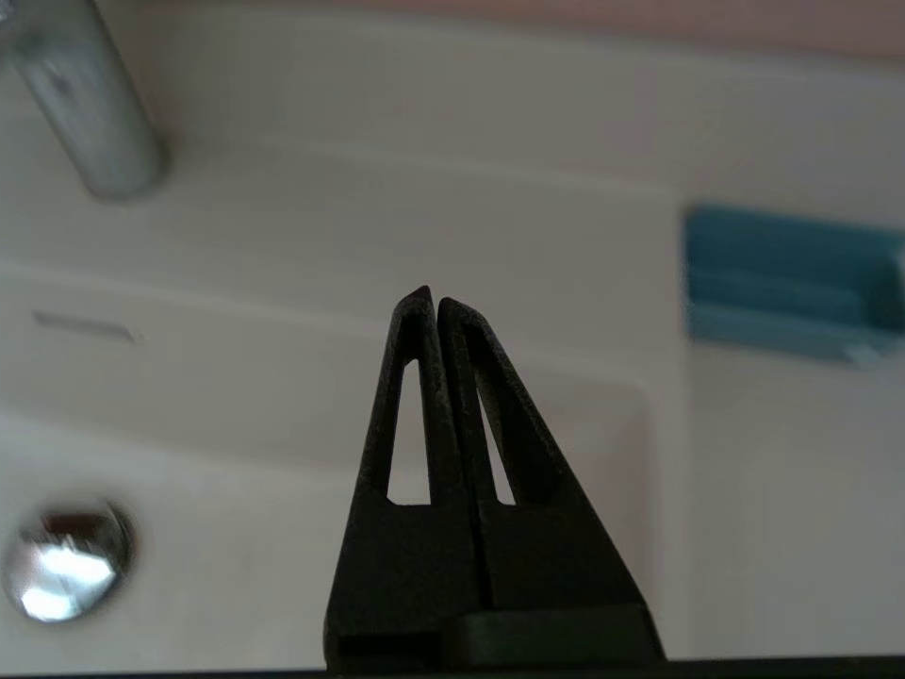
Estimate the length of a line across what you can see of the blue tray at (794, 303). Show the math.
Physical size ≈ 6.8 cm
Edges: (787, 352), (807, 217)
Size in pixels = √((807 - 787)² + (352 - 217)²) = 136 px
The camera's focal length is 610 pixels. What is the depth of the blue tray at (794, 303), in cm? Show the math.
Depth = focal length · physical size / size in pixels = 610 · 6.8 / 136 = 30.5 cm
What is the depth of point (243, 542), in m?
0.338
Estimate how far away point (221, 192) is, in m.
0.333
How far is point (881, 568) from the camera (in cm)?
27.4
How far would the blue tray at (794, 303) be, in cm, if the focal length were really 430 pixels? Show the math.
Depth = focal length · physical size / size in pixels = 430 · 6.8 / 136 = 21.5 cm
